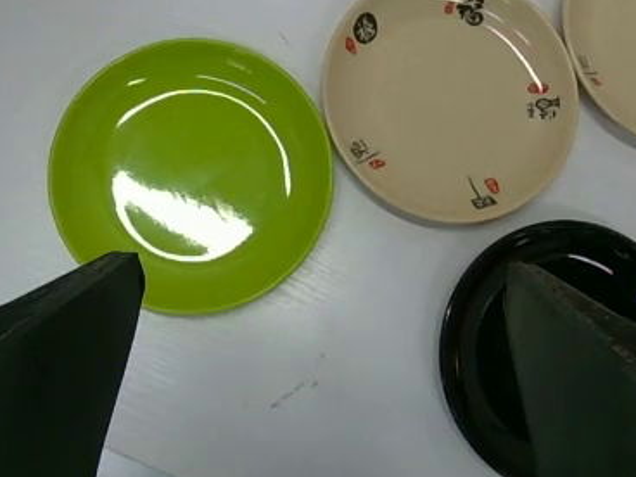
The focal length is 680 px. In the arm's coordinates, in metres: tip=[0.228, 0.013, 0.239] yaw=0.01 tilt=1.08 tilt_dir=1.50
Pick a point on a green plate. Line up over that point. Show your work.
Green plate: pixel (192, 171)
Going straight down, the gripper lands at: (274, 308)
Gap right in the image ≈ -0.047 m
Gap up in the image ≈ 0.073 m
Image right, in the arm's axes = (cos(yaw), sin(yaw)) = (cos(0.01), sin(0.01)) = (1.000, 0.010)
Image up, in the arm's axes = (-sin(yaw), cos(yaw)) = (-0.010, 1.000)
Move = gap right * image right + gap up * image up = -0.047 * (1.000, 0.010) + 0.073 * (-0.010, 1.000) = (-0.048, 0.073) m
Target = tip + move = (0.228, 0.013) + (-0.048, 0.073) = (0.180, 0.086) m
Length of the move = sqrt((-0.048)^2 + 0.073^2) = 0.087 m
Lined up already (within 0.02 m)? 0.087 >= 0.02, so no
